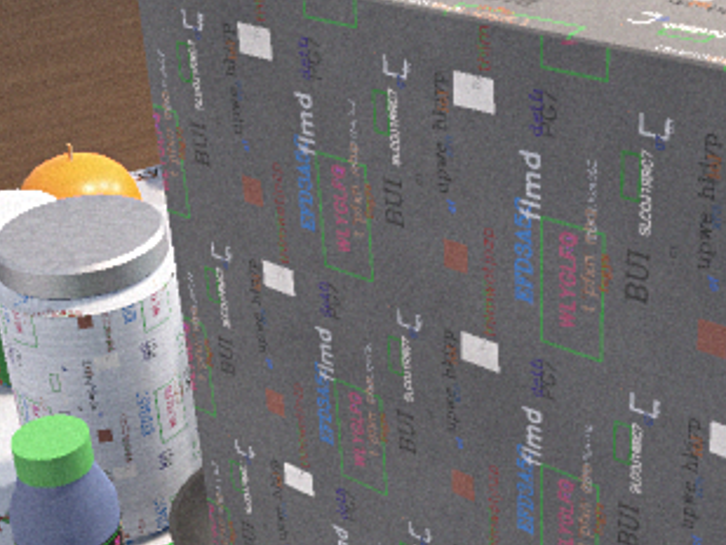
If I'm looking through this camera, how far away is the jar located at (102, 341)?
Somewhere near 59.9 centimetres.
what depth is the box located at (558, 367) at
That's 33.5 centimetres.
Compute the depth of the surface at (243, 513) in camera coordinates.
Its depth is about 44.9 centimetres.
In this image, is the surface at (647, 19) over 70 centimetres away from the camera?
No
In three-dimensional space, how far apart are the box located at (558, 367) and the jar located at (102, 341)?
Roughly 30.6 centimetres.
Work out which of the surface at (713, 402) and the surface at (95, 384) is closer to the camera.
The surface at (713, 402) is closest.
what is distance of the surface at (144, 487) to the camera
About 63.8 centimetres.
